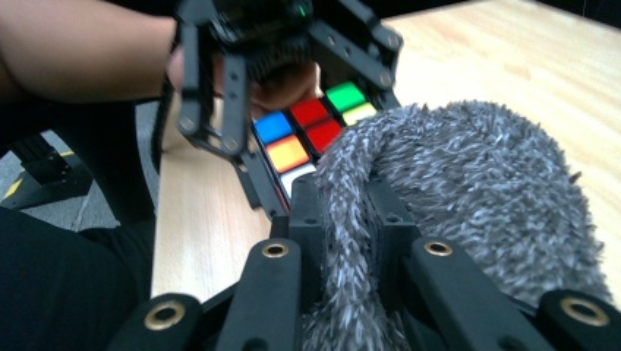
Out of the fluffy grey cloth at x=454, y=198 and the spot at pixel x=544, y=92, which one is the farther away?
the spot at pixel x=544, y=92
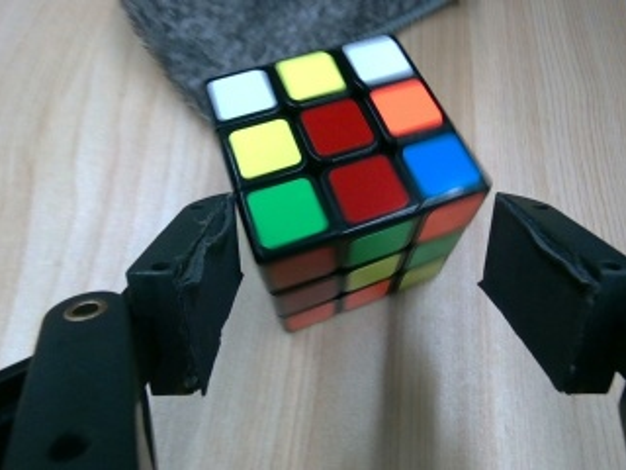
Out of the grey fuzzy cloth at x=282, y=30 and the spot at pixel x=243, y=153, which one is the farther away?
the grey fuzzy cloth at x=282, y=30
